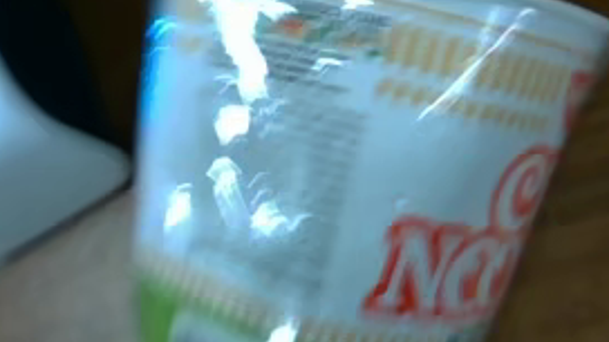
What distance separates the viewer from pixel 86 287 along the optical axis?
0.24 meters

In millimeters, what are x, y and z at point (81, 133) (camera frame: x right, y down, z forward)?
(-66, -11, 211)

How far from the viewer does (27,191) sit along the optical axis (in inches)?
8.40

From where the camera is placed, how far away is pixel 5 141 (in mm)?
190

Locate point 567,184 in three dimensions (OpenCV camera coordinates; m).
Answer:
(0.064, 0.003, 0.179)

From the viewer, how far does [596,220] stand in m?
0.18

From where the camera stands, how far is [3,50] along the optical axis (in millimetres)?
194

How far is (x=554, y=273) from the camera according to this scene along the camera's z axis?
0.587 ft

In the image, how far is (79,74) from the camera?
0.23m

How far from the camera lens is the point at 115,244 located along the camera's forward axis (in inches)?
9.31

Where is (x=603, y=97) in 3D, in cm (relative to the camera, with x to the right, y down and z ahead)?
(7.2, -1.8, 17.7)

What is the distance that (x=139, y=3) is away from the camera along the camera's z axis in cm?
24.0
